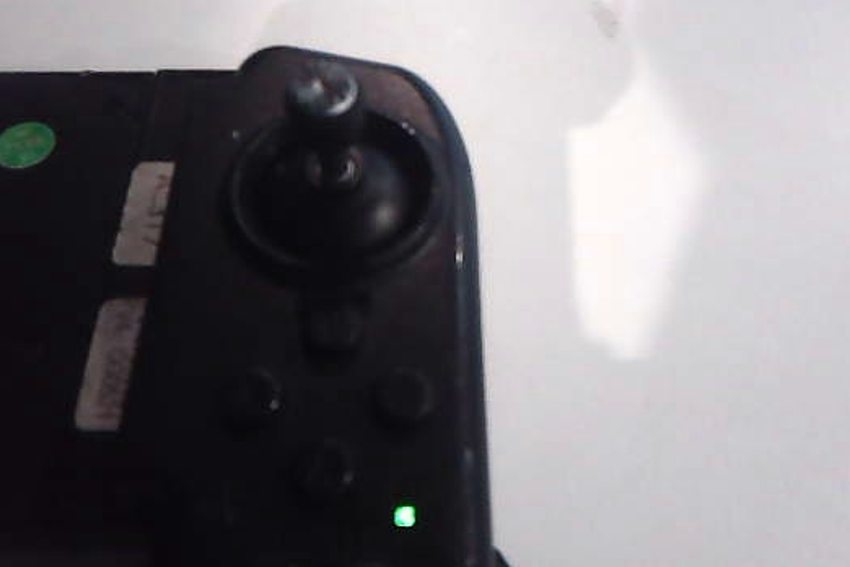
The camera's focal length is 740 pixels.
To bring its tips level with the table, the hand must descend 0.023 m.
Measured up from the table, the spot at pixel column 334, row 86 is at 0.058 m.
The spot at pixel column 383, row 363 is 0.041 m above the table.
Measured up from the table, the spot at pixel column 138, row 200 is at 0.029 m.
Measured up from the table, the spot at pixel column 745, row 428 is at 0.000 m.
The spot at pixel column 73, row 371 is 0.030 m above the table.
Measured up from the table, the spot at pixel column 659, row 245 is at 0.000 m.
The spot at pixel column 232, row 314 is 0.039 m above the table.
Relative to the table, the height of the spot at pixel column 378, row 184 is 0.042 m.
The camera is 0.125 m above the table.
